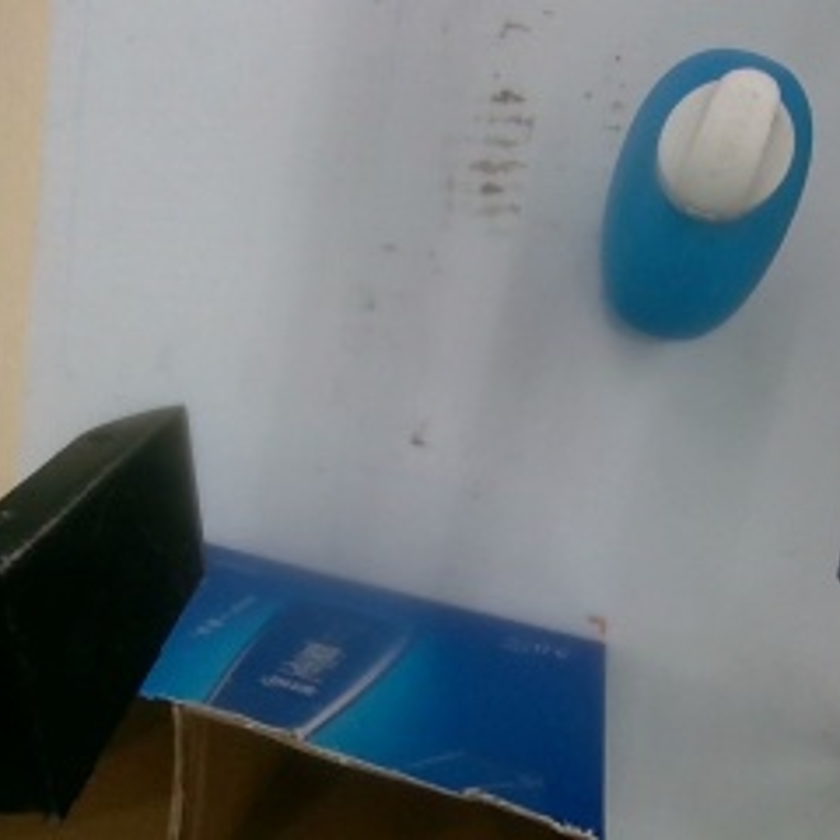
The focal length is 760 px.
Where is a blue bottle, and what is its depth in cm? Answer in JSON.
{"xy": [715, 155], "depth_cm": 18.6}
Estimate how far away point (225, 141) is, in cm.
41.0
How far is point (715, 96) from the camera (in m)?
0.18
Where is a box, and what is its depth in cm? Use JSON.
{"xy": [390, 715], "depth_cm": 28.7}
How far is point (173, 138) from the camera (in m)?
0.42
